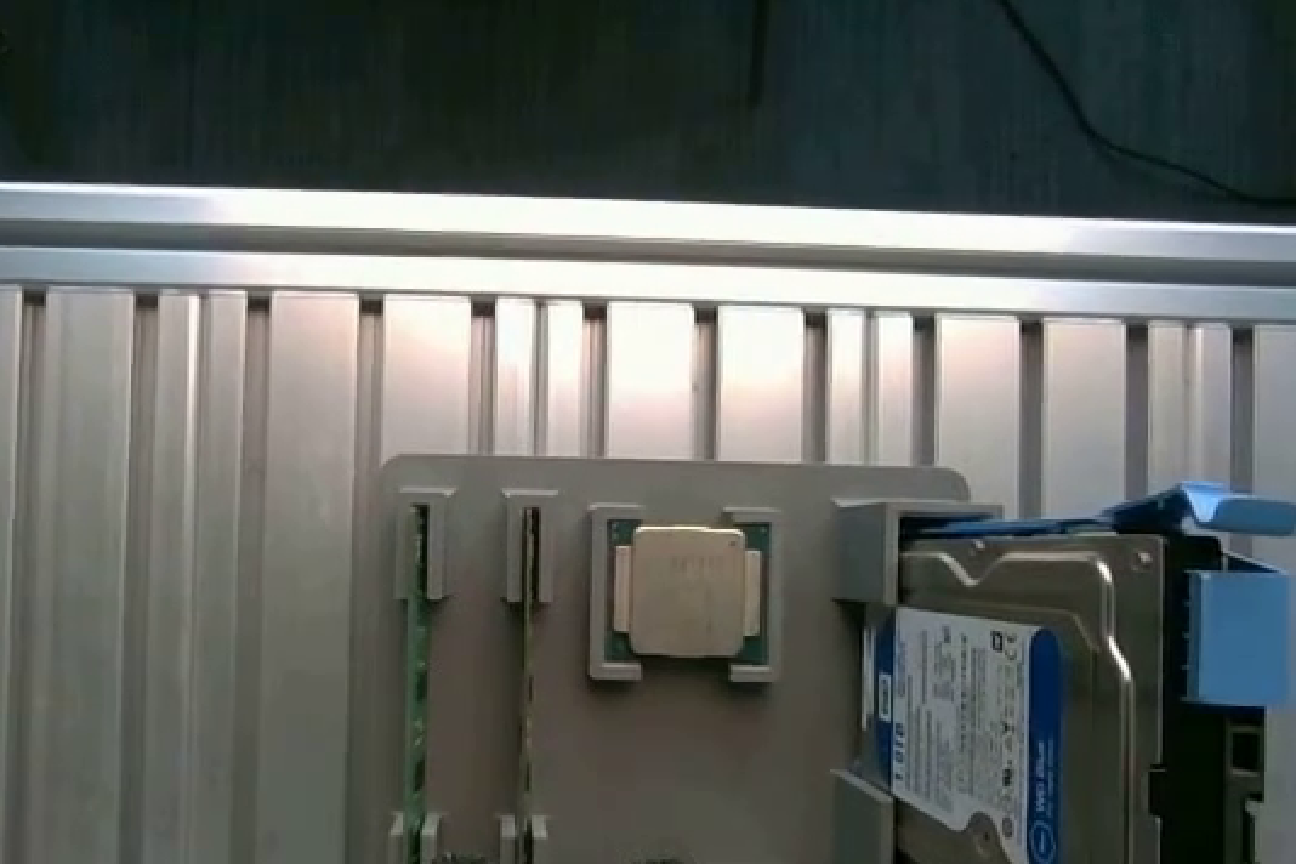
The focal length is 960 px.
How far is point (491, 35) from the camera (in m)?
1.218
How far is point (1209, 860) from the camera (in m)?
0.186
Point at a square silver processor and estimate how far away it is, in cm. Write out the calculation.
Location: (683, 590)
Opposite edges: (617, 592), (746, 592)
Size in pixels = 746 - 617 = 129 px
Physical size ~ 4.3 cm
Depth = focal length * physical size / size in pixels = 960 * 4.3 / 129 = 32.0 cm
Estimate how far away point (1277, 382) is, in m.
0.351
